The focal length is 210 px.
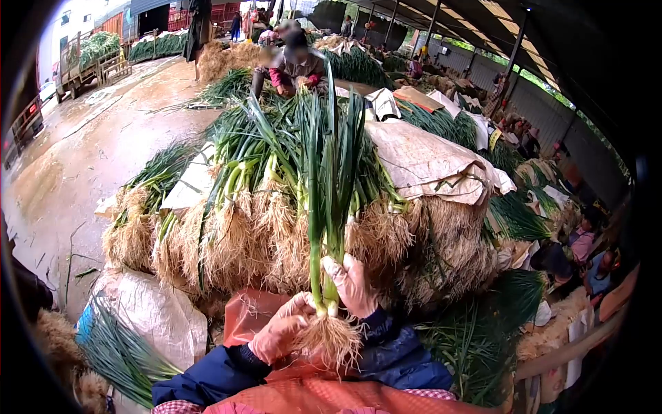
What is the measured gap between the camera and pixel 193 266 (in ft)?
1.51

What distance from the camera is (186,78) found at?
229.9cm

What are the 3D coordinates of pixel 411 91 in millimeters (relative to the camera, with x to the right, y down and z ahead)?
(814, -978, 1717)

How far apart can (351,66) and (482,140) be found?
102.31 inches

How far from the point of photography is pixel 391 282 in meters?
0.55

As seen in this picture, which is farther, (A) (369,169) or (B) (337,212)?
(A) (369,169)

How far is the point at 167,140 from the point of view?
1.31 m

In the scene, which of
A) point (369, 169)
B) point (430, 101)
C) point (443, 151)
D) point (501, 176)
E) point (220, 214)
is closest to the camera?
point (220, 214)

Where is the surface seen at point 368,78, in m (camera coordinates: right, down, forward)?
(0.781, -2.130, 3.388)

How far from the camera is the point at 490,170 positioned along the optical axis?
658mm

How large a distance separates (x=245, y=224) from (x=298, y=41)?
166.5 centimetres

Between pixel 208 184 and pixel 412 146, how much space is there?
2.045ft

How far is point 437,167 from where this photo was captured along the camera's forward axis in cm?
51.5

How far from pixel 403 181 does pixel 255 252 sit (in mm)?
402

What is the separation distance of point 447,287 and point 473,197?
0.937ft

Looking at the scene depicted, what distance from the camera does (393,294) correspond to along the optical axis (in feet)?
1.88

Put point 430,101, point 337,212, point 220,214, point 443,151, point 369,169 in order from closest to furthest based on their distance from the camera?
1. point 337,212
2. point 220,214
3. point 369,169
4. point 443,151
5. point 430,101

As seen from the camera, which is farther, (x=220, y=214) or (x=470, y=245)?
(x=470, y=245)

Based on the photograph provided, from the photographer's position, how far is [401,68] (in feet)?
18.83

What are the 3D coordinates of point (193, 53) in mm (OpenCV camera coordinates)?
(-1777, -1908, 1946)

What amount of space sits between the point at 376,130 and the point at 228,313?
2.451 feet

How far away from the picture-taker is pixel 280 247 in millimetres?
434
